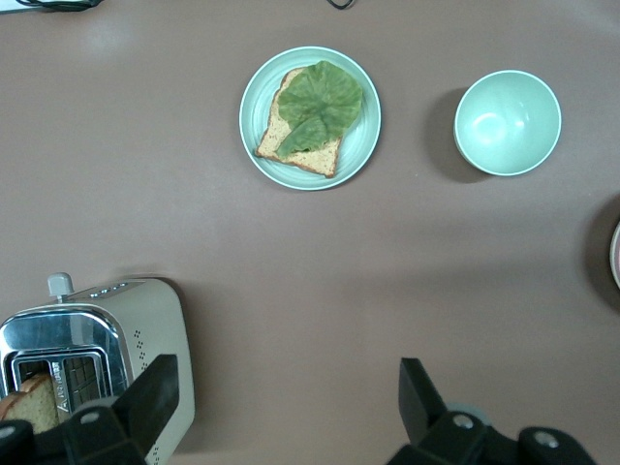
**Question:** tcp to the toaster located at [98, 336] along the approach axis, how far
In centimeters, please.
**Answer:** 24.1 centimeters

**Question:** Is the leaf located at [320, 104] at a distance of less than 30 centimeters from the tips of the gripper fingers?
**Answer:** no

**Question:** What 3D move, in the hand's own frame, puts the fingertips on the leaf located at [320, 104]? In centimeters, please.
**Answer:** 2.0 centimeters right, 21.6 centimeters up, 38.4 centimeters forward

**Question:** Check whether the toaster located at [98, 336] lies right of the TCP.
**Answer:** no

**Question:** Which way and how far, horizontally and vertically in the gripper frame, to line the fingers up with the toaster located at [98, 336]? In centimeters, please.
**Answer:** 22.7 centimeters left, 7.0 centimeters down

